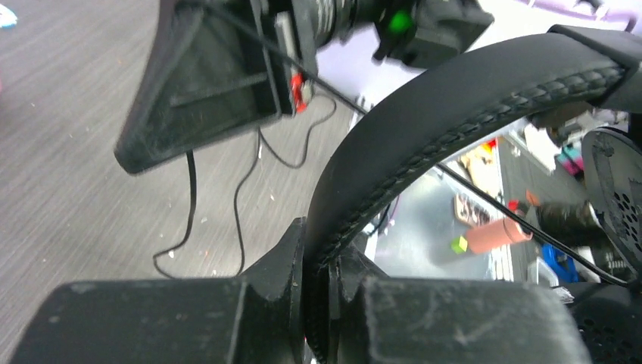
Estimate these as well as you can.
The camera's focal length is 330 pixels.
For my depth test, please say which of the surface at (303,116) and the surface at (367,291) is the farther object. Use a full sentence.
=> Of the pair the surface at (303,116) and the surface at (367,291), the one farther out is the surface at (303,116).
Tell me: the surface at (517,117) or the surface at (281,227), which is nearer the camera? Use a full sentence.
=> Measured from the camera, the closer of the surface at (517,117) and the surface at (281,227) is the surface at (517,117).
I'd like to know which is nearer the camera: the surface at (123,263) or the surface at (447,196). Use a full sentence.
=> Looking at the surface at (123,263) and the surface at (447,196), what sits nearer the lens is the surface at (123,263).
